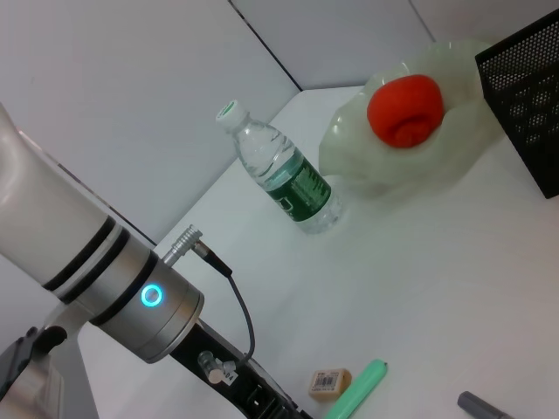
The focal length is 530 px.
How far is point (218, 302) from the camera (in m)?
0.668
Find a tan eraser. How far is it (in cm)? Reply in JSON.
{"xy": [329, 382], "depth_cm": 43.0}
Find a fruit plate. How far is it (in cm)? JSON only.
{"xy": [419, 161], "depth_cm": 53.8}
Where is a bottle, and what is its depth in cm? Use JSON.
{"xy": [285, 169], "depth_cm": 57.6}
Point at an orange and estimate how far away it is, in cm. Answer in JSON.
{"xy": [404, 106], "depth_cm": 59.1}
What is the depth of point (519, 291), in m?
0.389
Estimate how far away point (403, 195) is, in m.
0.566
